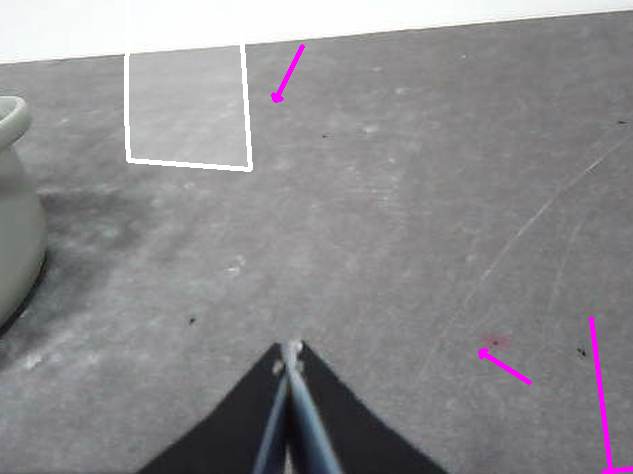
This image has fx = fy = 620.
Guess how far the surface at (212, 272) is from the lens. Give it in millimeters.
374 mm
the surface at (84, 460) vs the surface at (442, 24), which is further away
the surface at (442, 24)
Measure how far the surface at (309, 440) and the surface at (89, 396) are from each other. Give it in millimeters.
235 mm
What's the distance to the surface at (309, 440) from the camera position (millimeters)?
97 mm
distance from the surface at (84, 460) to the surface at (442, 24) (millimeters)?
631 mm
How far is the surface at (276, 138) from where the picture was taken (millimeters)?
529 mm
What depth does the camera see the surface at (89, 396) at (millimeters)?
300 mm
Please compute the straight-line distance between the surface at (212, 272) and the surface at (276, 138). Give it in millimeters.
190 mm
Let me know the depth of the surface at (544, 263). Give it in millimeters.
341 mm
